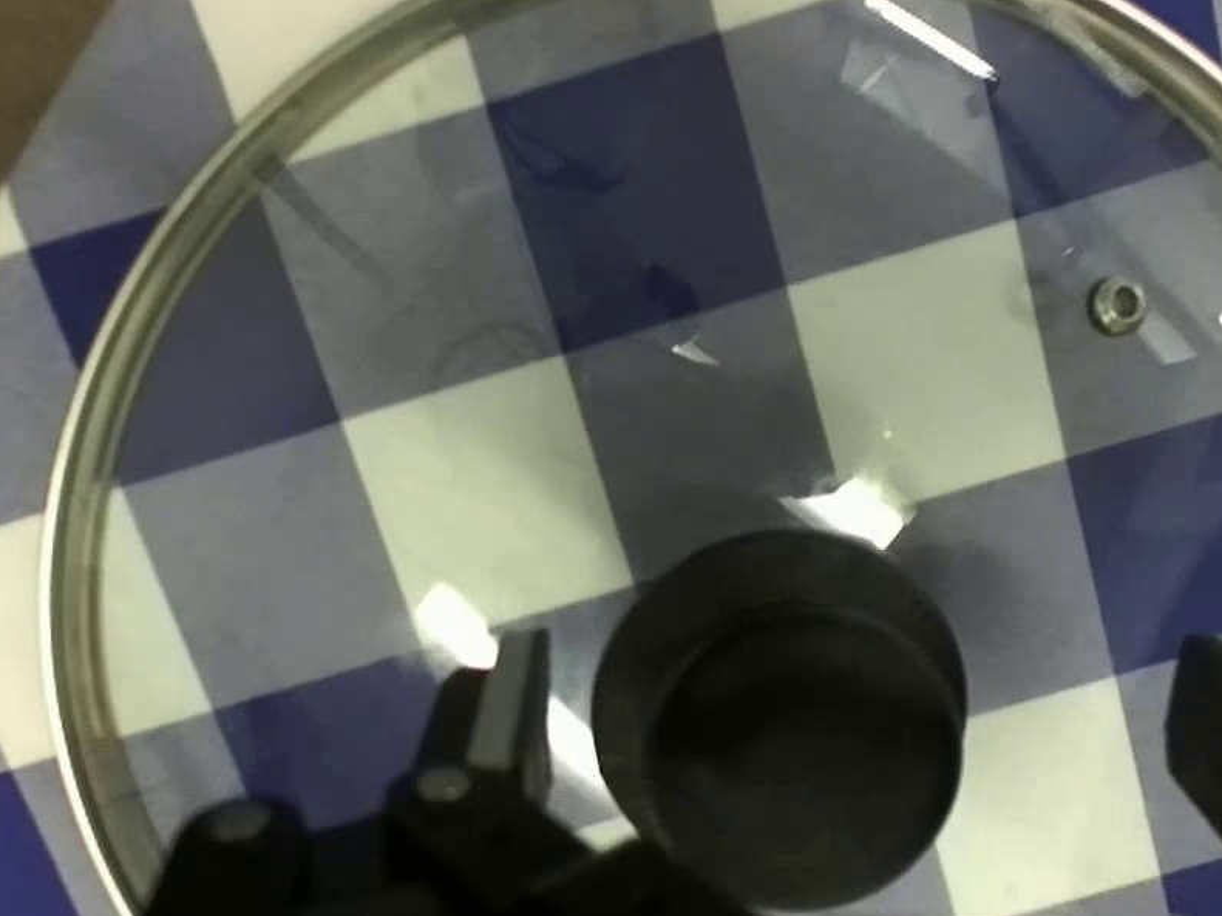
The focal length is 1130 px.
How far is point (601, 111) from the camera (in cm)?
18.5
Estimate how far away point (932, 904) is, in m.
0.217
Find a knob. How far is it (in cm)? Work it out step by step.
Pixel: (787, 726)
Opposite edges: (632, 607), (947, 817)
Span in the image = sqrt((947 - 632)^2 + (817 - 607)^2) = 379 px
Physical span: about 5.4 cm
Distance = focal length * physical span / span in the image = 1130 * 5.4 / 379 = 16.1 cm
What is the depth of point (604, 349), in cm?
19.3
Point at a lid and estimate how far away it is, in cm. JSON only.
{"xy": [717, 436], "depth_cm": 19.7}
